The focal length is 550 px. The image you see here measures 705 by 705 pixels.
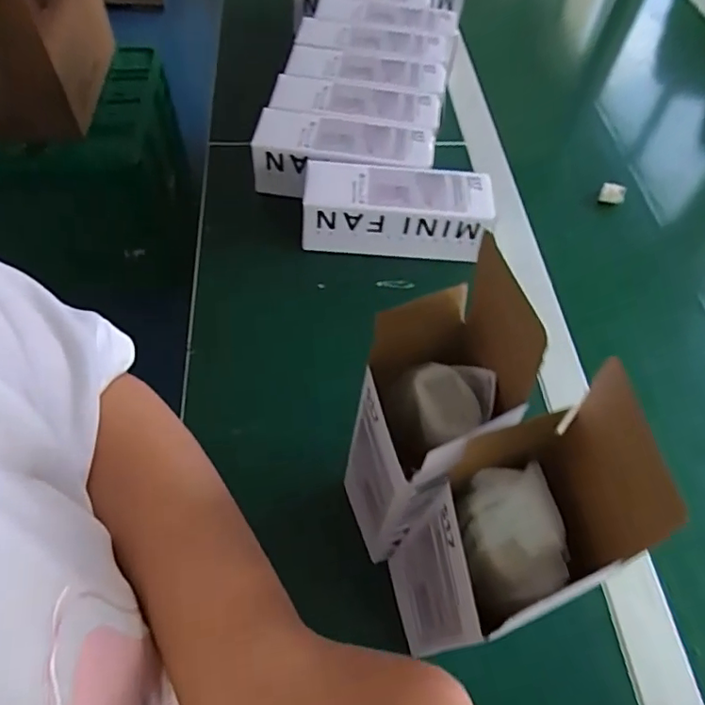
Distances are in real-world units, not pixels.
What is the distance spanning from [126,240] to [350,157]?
1067 millimetres

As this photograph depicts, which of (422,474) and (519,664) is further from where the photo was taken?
(519,664)

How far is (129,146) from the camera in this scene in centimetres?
122.8

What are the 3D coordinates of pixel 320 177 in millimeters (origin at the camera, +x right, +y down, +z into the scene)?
(-29, -161, 506)

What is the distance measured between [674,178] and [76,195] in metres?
1.68

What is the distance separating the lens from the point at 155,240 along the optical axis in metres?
1.42

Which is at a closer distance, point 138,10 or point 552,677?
point 552,677

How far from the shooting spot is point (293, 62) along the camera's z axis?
618 mm

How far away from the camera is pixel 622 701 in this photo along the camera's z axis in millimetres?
344

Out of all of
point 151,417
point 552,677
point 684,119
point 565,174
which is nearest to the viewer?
point 151,417

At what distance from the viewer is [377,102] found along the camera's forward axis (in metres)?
0.57

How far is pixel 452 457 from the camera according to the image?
226mm

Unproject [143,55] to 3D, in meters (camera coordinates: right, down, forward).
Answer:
(-0.496, -0.707, 1.308)

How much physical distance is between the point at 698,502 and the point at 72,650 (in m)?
0.45

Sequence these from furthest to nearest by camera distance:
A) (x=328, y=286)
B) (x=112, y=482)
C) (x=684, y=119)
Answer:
(x=684, y=119)
(x=328, y=286)
(x=112, y=482)

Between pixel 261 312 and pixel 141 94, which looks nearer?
pixel 261 312

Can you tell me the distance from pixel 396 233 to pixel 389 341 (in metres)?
0.27

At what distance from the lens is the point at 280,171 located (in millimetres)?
550

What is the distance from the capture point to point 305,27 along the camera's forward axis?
0.65 m

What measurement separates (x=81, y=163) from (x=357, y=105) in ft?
3.09

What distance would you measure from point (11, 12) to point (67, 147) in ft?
1.18

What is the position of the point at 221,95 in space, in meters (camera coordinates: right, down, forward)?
(-0.201, -0.396, 0.848)

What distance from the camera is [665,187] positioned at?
1.66 metres
